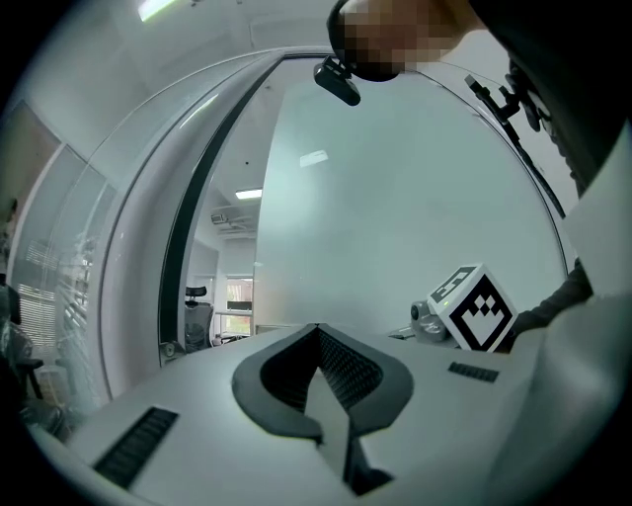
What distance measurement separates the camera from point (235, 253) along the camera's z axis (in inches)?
170.82

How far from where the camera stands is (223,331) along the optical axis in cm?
364.9

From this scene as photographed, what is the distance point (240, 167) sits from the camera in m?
2.88

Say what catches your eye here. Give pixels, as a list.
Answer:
- glass door (396, 189)

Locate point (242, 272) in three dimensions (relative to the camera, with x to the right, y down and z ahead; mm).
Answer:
(-2243, 582, 4213)

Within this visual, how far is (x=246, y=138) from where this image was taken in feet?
7.40

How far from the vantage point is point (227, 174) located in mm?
3008

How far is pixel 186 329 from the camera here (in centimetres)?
126.0

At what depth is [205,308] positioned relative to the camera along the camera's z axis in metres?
1.50

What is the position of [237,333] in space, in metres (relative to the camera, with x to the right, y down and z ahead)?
(-2.287, 2.326, 3.711)

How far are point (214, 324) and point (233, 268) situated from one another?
174.3 centimetres

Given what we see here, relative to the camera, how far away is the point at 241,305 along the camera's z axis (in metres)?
3.79
